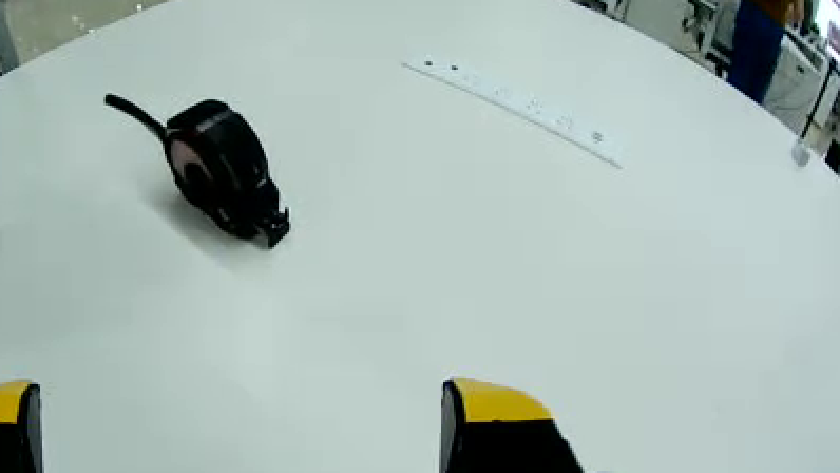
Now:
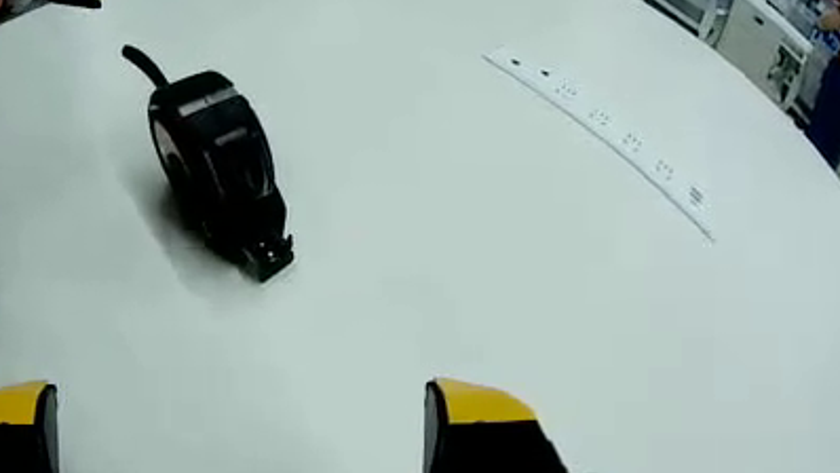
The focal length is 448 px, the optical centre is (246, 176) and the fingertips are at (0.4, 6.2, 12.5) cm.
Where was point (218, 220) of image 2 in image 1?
[234, 205]
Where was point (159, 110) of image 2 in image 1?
[179, 132]
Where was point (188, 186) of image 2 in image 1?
[207, 185]
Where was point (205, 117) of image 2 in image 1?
[218, 130]
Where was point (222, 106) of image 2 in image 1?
[228, 121]
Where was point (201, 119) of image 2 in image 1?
[215, 132]
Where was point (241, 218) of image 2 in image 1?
[250, 202]
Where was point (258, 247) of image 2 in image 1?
[263, 222]
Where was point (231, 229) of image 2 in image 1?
[243, 210]
